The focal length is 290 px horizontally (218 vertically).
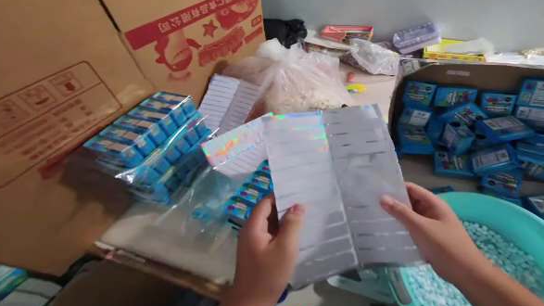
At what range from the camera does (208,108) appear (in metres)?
0.920

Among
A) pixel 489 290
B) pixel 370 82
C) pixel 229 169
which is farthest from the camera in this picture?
pixel 370 82

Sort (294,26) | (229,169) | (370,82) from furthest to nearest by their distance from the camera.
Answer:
(294,26), (370,82), (229,169)

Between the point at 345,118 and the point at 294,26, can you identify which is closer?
the point at 345,118

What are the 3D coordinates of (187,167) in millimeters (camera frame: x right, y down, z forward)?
(-210, 38, 841)

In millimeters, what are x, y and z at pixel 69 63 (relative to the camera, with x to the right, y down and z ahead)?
(-333, -198, 513)

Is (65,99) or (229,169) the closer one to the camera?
(65,99)

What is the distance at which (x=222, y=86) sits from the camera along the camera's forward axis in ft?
2.949

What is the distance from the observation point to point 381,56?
95.7 cm

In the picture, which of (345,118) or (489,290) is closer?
(489,290)

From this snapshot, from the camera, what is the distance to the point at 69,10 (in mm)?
451

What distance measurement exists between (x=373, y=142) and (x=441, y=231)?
0.143 meters

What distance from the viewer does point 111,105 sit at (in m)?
0.637

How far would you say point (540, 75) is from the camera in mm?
551

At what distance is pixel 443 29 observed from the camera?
93.9 cm

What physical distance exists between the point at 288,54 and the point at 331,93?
0.217 meters

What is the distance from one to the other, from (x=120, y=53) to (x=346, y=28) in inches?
36.18

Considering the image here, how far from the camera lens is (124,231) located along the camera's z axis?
82.6cm

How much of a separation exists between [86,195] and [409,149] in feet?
2.377

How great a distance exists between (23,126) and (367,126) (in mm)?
525

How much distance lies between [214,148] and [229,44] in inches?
16.98

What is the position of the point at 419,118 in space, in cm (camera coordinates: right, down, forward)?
(40.0, -11.2, 74.0)

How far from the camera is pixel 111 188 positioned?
79.1 cm
